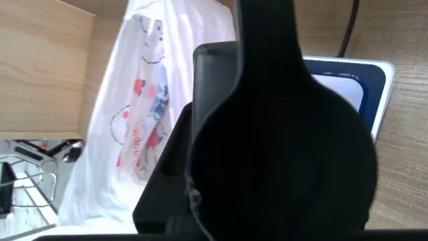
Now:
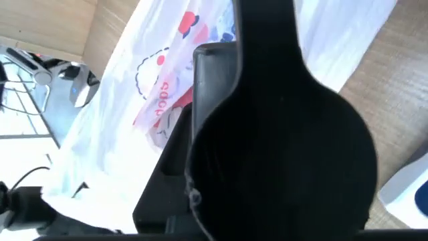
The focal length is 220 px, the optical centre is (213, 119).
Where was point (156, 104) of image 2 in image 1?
[133, 147]
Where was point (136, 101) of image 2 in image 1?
[115, 147]
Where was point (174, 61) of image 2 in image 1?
[137, 113]
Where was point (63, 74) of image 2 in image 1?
[66, 158]
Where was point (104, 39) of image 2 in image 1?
[90, 113]
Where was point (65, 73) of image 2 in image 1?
[68, 157]
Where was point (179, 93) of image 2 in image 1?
[147, 135]
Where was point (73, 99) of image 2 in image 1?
hidden
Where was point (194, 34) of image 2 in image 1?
[146, 91]
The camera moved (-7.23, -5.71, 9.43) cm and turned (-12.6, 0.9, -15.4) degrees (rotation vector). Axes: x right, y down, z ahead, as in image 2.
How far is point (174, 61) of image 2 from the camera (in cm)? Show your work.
Match in image 1: (137, 113)
Lens distortion: small
Corrected for the turn = (137, 113) rotated by (12.6, -0.9, 15.4) degrees = (141, 42)
Shift in x = 141 - 174 = -33 px
Pixels from centre = 141 - 213 = -72 px
Depth = (focal length * move right - pixels from centre * move ahead) / shift = (220 * (-7.23) - (-72) * 9.43) / (-33) = (-1590.6 - (-678.96)) / (-33) = -911.64 / (-33) = 27.6 cm
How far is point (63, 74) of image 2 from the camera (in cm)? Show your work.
Match in image 1: (66, 158)
Lens distortion: small
Corrected for the turn = (66, 158) rotated by (12.6, -0.9, 15.4) degrees = (62, 69)
Shift in y = 69 - 74 = -5 px, too small to triangulate
Depth ≈ 153.4 cm
